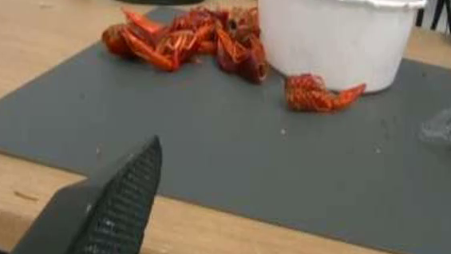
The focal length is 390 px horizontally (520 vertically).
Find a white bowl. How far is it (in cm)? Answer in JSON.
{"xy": [334, 21], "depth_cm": 41.9}
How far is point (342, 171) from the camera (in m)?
0.330
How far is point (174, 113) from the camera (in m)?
0.364
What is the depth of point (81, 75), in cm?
39.9
